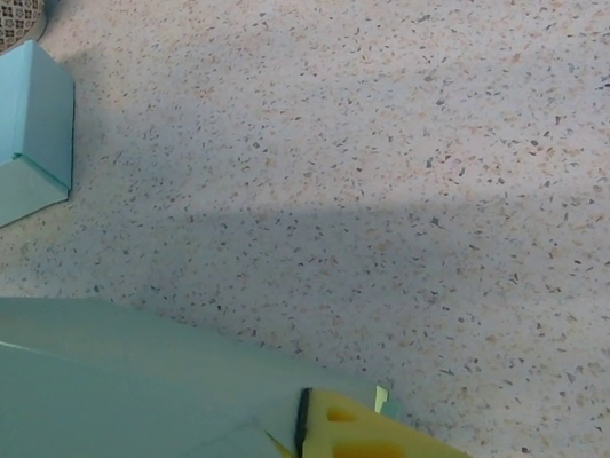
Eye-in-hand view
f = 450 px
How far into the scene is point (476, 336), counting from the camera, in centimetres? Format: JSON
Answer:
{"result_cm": 18.5}
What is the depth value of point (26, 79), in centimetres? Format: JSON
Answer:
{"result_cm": 28.6}
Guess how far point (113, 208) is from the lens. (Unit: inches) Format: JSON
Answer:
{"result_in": 10.8}
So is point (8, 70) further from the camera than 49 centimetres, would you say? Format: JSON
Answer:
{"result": false}
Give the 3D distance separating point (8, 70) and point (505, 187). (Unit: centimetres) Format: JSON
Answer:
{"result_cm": 31.4}
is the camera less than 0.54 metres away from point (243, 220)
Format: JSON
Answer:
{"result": true}
